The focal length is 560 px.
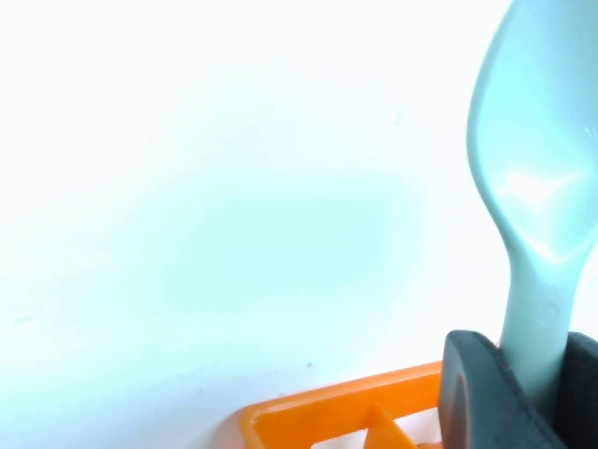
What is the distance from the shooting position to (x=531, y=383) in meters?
0.110

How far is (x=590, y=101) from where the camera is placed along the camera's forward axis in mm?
112

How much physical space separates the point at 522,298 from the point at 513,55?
47mm

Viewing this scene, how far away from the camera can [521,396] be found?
0.086m

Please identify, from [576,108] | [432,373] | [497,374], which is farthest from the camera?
[432,373]

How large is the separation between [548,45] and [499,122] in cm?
1.7

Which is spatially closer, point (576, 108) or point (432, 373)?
point (576, 108)

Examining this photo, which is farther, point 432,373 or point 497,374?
point 432,373

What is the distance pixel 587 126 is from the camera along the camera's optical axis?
4.44 inches

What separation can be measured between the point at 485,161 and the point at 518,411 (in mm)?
50

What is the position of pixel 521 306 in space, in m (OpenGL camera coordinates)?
(0.045, -0.015, -0.114)

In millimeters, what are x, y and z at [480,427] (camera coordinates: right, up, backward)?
(25, -27, -77)

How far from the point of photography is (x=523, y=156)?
11.3cm

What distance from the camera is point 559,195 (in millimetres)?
113

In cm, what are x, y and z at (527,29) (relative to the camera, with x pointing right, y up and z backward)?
(4.4, 3.9, -10.9)

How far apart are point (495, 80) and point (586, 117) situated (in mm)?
20

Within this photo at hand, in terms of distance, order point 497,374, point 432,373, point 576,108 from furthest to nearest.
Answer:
point 432,373 > point 576,108 > point 497,374

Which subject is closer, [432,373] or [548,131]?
[548,131]

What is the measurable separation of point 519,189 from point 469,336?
0.031 metres

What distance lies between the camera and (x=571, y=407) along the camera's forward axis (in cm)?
10.2

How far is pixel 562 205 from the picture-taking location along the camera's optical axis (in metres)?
0.113

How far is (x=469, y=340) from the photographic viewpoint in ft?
0.347
